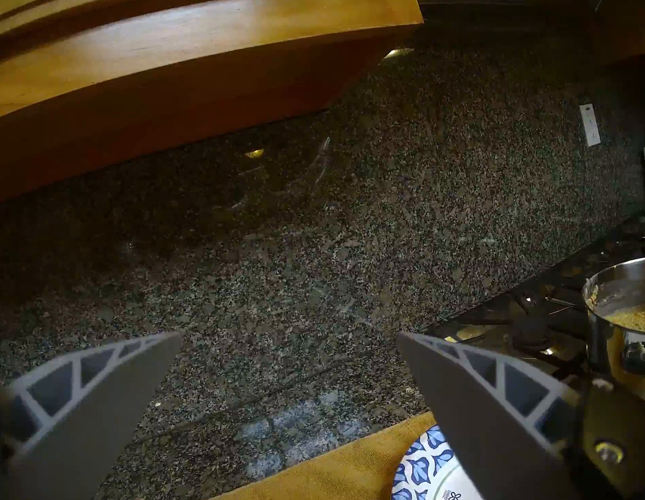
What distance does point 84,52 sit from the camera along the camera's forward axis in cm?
21.6

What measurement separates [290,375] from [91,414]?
0.558m

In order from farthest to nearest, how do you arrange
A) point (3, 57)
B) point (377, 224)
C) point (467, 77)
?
point (467, 77) > point (377, 224) > point (3, 57)

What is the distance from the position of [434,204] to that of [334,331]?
314 mm

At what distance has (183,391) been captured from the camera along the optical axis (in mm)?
528

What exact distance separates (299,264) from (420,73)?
0.439 metres

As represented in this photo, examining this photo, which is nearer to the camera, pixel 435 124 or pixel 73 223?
pixel 73 223

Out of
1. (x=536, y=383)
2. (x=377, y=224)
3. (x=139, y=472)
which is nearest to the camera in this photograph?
(x=536, y=383)

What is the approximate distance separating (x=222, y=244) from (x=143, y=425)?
0.339m

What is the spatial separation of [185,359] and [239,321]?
0.110 m

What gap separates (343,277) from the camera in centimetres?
61.1

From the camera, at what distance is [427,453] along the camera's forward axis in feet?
1.055

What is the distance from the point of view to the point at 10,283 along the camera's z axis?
0.422m

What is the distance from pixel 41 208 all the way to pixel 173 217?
0.207 metres

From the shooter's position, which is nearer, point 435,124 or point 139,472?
point 139,472

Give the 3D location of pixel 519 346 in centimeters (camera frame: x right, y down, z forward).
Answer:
(29.5, 14.4, 48.6)

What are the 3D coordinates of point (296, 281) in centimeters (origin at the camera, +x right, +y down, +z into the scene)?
(-4.3, 5.7, 58.1)

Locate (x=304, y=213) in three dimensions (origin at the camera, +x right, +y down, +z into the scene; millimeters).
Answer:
(-29, -62, 576)

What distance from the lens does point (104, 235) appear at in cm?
46.9

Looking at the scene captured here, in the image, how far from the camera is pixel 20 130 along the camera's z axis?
233 mm

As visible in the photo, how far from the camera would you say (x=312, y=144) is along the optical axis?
57.1 centimetres

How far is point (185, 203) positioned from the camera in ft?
1.665
